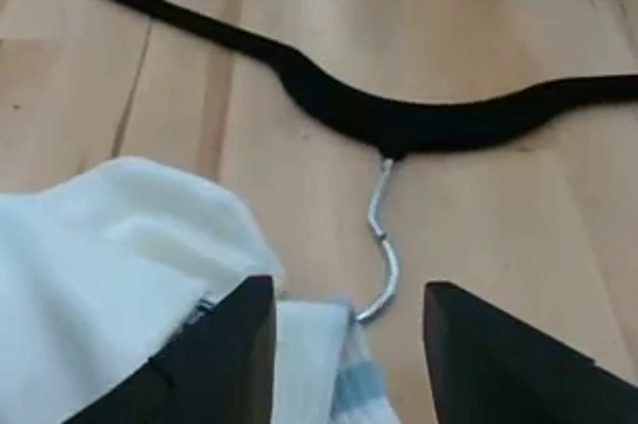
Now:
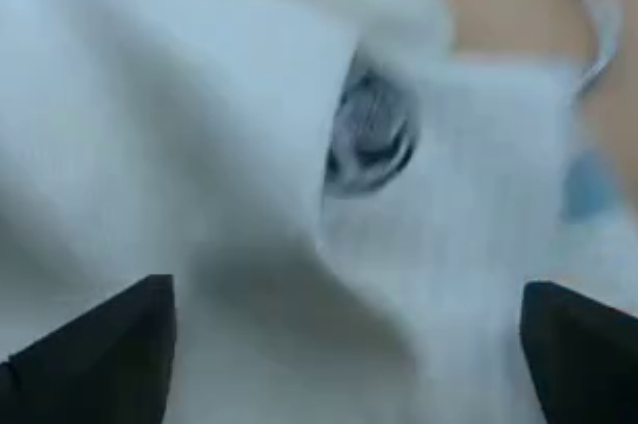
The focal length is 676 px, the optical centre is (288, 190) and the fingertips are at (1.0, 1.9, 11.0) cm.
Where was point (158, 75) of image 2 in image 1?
[67, 319]
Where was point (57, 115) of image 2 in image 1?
out of view
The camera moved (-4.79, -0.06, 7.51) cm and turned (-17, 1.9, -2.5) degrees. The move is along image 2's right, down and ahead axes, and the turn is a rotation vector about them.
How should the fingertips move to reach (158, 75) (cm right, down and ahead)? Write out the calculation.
Same point in image 1: (67, 319)
Lens distortion: small
Corrected for the turn = (67, 319) rotated by (17, -1.9, 2.5) degrees = (43, 107)
Shift in x = 43 - 158 = -115 px
Pixels from centre = 43 - 288 = -245 px
Depth = (focal length × move right - pixels from centre × move ahead) / shift = (676 × (-4.79) - (-245) × 7.51) / (-115) = (-3238.04 - (-1839.95)) / (-115) = -1398.09 / (-115) = 12.2 cm
Right of the camera = (x - centre x) × depth / focal length = (158 - 288) × 12.2 / 676 = -2.3 cm
Down from the camera = (y - centre y) × depth / focal length = (75 - 190) × 12.2 / 676 = -2.1 cm
From the fingertips = (right, down, depth) - fingertips = (-2.3, -2.1, 12.2) - (1.0, 1.9, 11.0) = (-3.3, -4.0, 1.2) cm
Between the fingers? no
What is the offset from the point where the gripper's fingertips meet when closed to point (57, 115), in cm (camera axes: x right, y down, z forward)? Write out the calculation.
Same point in image 1: out of view, so can't triangulate
Depth by eye ≈ 11.6 cm
Right of the camera = (x - centre x) × depth / focal length = (57 - 288) × 11.6 / 676 = -4.0 cm
Down from the camera = (y - centre y) × depth / focal length = (115 - 190) × 11.6 / 676 = -1.3 cm
From the fingertips = (right, down, depth) - fingertips = (-4.0, -1.3, 11.6) - (1.0, 1.9, 11.0) = (-5.0, -3.2, 0.6) cm
Between the fingers? no
